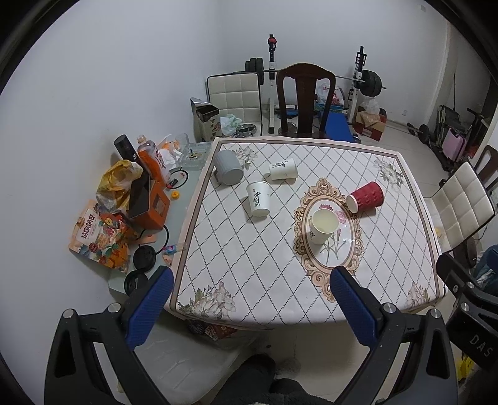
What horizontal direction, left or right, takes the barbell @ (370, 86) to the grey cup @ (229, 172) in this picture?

left

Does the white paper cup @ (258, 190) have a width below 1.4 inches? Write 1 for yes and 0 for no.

0

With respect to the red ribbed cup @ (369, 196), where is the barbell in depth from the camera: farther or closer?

farther

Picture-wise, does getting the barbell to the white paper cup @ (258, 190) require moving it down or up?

down

